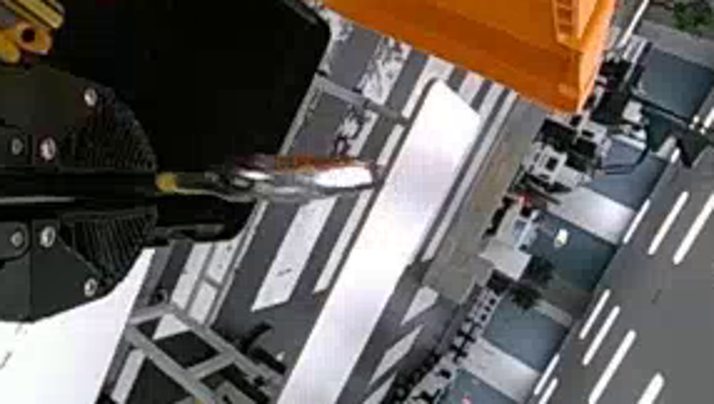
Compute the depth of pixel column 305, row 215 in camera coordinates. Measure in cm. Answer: 280.5 centimeters
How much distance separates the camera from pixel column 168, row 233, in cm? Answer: 34.3 centimeters
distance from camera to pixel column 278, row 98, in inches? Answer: 15.6 inches
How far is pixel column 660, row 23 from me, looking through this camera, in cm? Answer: 1185.6 centimeters
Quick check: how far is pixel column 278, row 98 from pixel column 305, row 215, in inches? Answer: 95.4 inches
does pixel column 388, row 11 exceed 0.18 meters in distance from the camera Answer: Yep
